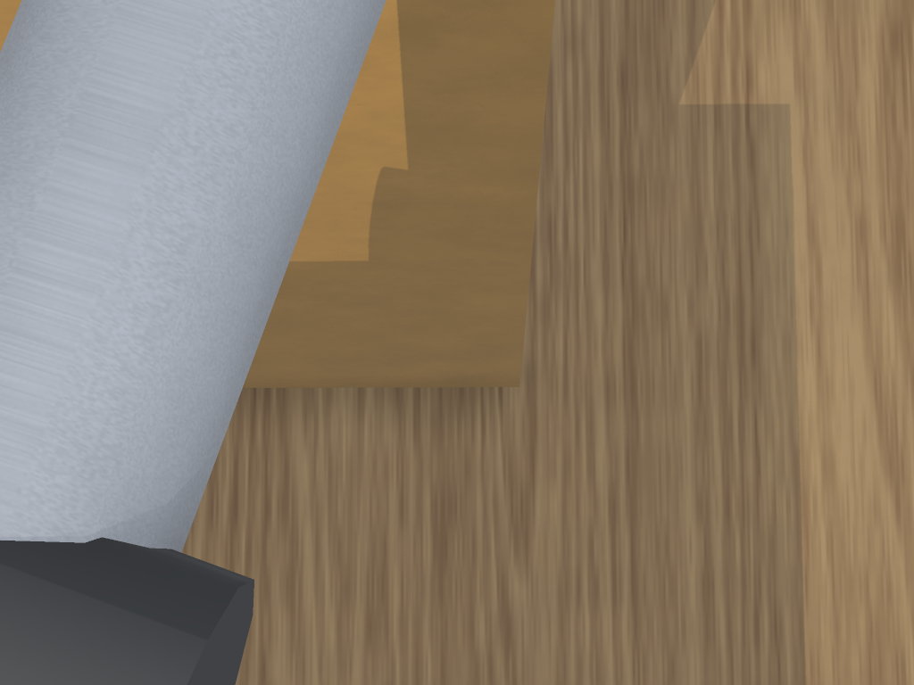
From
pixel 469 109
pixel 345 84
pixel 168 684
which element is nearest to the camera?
pixel 168 684

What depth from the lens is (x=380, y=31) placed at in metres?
1.465

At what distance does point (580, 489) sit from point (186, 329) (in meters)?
1.653

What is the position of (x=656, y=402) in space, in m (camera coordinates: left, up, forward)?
(-0.139, -0.042, 2.232)

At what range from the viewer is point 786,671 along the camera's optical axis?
2190 mm

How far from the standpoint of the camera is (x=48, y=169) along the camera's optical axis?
1.884 ft

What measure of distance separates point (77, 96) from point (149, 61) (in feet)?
0.048

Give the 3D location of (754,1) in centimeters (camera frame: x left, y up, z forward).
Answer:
(-21.4, 24.5, 229.7)

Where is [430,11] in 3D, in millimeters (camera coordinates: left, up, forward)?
(12, 149, 1437)

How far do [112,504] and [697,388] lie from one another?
5.539ft

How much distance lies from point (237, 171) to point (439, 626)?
1.630 metres

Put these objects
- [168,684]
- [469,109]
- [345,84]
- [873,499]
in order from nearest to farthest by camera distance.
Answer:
[168,684] < [345,84] < [469,109] < [873,499]

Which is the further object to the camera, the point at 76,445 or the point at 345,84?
the point at 345,84

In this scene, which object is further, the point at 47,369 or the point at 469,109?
the point at 469,109

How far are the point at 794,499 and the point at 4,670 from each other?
171.4 centimetres

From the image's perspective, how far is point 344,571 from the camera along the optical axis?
220.5cm

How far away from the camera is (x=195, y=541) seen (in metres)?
2.210

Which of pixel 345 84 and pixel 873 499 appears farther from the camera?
pixel 873 499

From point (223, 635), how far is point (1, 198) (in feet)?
0.292

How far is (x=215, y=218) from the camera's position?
1.900ft

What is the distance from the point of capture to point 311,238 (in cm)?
183.1

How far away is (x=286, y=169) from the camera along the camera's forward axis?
0.593 m

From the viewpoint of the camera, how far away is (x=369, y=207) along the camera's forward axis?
1.765 meters
